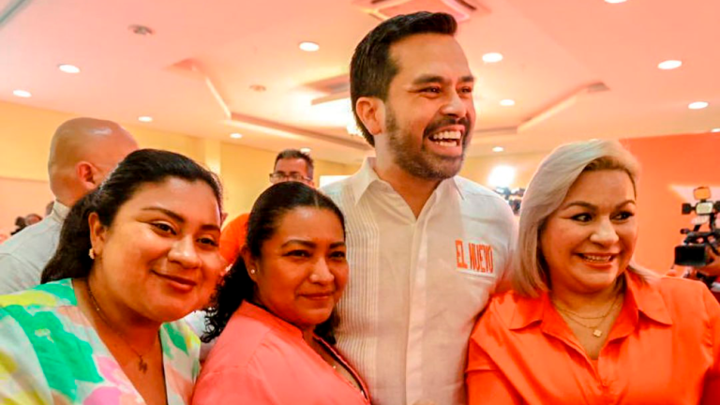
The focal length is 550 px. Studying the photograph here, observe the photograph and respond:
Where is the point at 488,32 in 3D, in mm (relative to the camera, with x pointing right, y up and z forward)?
(1002, 1322, 4289)

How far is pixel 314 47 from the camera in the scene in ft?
15.7

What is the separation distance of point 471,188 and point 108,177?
1089 mm

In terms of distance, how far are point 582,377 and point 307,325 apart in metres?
0.75

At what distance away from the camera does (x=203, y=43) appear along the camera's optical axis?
14.1ft

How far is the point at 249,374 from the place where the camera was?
1.27 metres

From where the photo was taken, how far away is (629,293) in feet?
5.11

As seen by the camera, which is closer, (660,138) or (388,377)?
(388,377)

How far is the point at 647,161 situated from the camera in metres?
7.23

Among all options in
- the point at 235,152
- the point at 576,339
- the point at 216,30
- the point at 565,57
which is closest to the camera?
the point at 576,339

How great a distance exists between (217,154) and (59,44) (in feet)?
14.6

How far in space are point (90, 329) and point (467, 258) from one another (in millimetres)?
1029

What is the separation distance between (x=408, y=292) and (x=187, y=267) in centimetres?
68

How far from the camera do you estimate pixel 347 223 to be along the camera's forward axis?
1688 millimetres

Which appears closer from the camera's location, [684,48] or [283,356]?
[283,356]

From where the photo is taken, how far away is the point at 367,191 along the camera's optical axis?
170 centimetres

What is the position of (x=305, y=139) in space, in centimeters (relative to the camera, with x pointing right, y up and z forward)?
(-84, 97, 850)

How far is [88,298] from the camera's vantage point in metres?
1.26

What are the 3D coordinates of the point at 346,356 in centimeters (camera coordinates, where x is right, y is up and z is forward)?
(-4, -45, 162)

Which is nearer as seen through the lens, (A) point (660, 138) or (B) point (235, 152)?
(A) point (660, 138)

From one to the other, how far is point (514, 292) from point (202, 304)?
923 mm

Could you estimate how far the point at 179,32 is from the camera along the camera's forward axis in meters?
4.04

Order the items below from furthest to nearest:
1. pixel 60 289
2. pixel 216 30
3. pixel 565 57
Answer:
pixel 565 57 → pixel 216 30 → pixel 60 289
